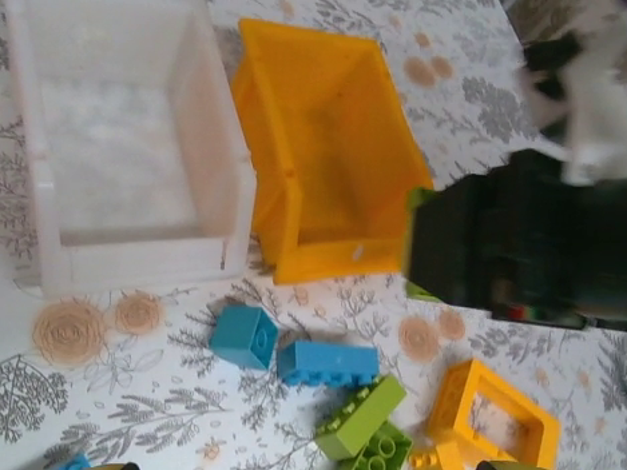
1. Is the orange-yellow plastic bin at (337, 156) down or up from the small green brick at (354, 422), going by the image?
up
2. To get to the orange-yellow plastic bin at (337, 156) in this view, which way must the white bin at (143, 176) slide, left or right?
right
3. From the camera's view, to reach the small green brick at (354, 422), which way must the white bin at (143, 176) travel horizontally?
right
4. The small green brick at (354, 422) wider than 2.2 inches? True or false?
False
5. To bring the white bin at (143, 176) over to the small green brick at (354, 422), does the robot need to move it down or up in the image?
down
